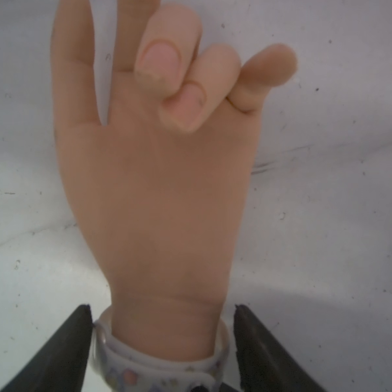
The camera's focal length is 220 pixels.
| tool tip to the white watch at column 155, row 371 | 18 mm |
